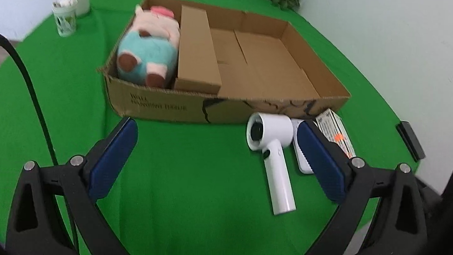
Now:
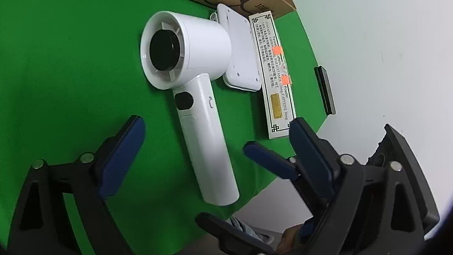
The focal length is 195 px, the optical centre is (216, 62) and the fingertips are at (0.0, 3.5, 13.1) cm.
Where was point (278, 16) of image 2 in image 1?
[340, 108]
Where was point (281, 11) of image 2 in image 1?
[341, 103]
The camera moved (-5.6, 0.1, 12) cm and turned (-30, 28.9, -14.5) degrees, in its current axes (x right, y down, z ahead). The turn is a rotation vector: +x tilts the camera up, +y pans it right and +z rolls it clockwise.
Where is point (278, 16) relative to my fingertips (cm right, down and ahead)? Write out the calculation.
Same point in image 1: (340, 108)
Lens distortion: too large to triangulate
Estimated depth ≈ 33.0 cm
Right of the camera ≈ 11.0 cm
Down from the camera ≈ -8.2 cm
From the fingertips = (right, down, depth) - fingertips = (11.0, -8.2, 33.0) - (0.0, 3.5, 13.1) = (11.0, -11.7, 19.9) cm
Between the fingers? no
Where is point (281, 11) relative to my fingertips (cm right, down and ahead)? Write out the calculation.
Same point in image 1: (341, 103)
Lens distortion: too large to triangulate
Estimated depth ≈ 31.0 cm
Right of the camera ≈ 11.0 cm
Down from the camera ≈ -8.7 cm
From the fingertips = (right, down, depth) - fingertips = (11.0, -8.7, 31.0) - (0.0, 3.5, 13.1) = (11.0, -12.2, 17.9) cm
Between the fingers? no
